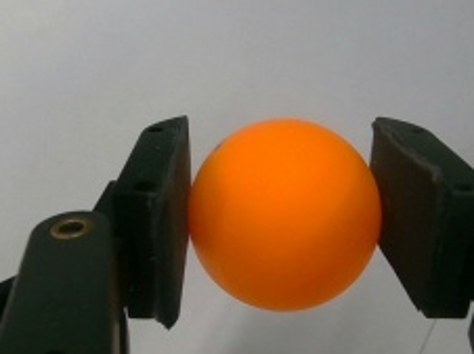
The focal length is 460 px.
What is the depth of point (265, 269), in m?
0.09
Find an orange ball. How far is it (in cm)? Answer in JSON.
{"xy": [284, 193], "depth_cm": 9.2}
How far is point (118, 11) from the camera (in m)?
0.23
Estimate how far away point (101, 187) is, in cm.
18.9
